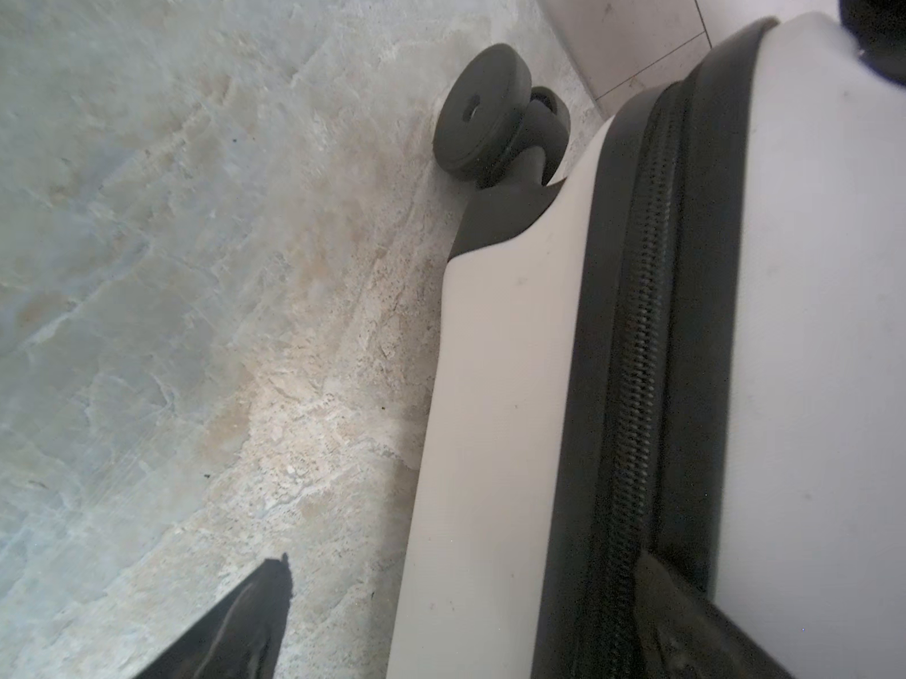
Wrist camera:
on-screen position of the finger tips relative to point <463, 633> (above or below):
Above.
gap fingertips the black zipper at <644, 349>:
7.1 centimetres.
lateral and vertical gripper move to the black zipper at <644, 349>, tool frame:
Right 4.8 centimetres / up 4.6 centimetres.
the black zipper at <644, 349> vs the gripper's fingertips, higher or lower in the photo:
Higher.
